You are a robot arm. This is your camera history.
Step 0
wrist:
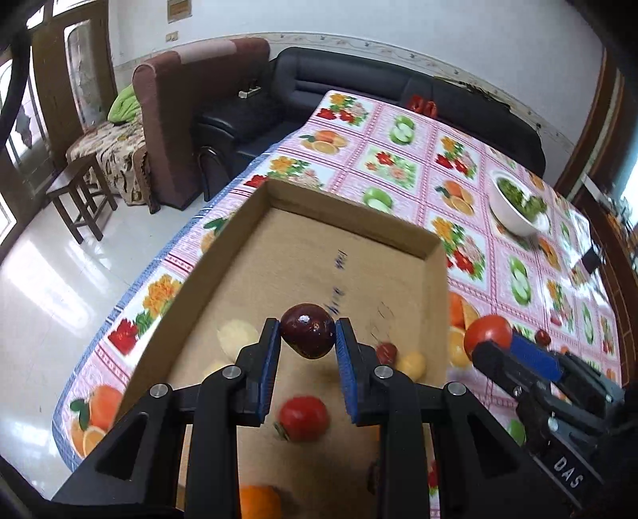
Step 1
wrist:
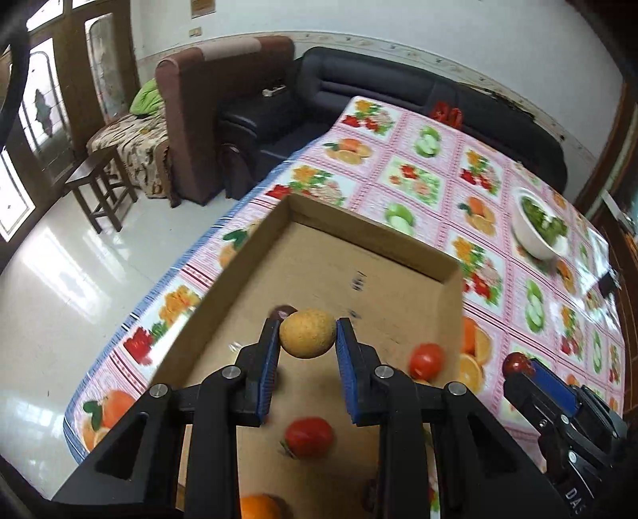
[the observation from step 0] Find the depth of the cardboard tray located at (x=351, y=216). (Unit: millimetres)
It's about 255 millimetres away.
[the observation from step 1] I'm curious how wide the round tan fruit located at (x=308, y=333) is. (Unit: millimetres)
That'd be about 27 millimetres.
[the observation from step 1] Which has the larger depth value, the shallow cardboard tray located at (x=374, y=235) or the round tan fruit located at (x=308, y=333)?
That would be the shallow cardboard tray.
